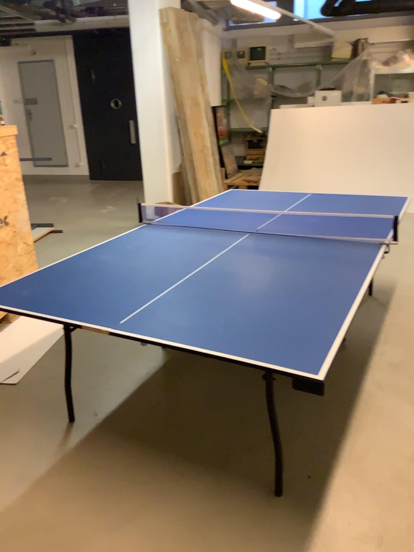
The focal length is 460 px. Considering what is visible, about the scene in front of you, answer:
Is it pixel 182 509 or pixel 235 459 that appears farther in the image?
pixel 235 459

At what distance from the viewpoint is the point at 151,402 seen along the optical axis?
8.14 ft

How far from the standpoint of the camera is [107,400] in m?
2.51

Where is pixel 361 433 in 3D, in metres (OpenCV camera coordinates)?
(0.73, 0.74, 2.20)

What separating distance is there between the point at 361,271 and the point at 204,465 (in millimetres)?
1108

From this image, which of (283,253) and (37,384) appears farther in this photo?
(37,384)

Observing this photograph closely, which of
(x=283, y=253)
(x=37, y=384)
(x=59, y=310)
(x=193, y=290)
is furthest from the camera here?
(x=37, y=384)

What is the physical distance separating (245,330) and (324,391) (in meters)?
1.15

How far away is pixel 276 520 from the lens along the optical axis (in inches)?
69.5

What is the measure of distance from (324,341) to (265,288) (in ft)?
1.61

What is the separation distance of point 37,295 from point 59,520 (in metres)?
0.89

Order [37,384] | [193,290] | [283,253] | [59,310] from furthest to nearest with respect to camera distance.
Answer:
[37,384] > [283,253] > [193,290] > [59,310]

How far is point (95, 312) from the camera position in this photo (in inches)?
69.5

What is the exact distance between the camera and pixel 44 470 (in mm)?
2042

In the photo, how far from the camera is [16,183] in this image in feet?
11.5

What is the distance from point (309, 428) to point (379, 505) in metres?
0.48

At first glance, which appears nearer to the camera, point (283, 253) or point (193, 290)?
point (193, 290)

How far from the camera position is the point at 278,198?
3.06 meters

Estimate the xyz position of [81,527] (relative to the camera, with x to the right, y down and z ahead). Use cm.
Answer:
(-47, 95, 176)

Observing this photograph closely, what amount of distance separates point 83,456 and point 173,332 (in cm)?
92

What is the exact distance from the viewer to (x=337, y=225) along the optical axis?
2.67 meters

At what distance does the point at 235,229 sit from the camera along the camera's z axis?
273 centimetres

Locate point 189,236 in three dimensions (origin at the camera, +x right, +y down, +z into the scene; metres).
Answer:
(-0.11, -0.24, 2.73)
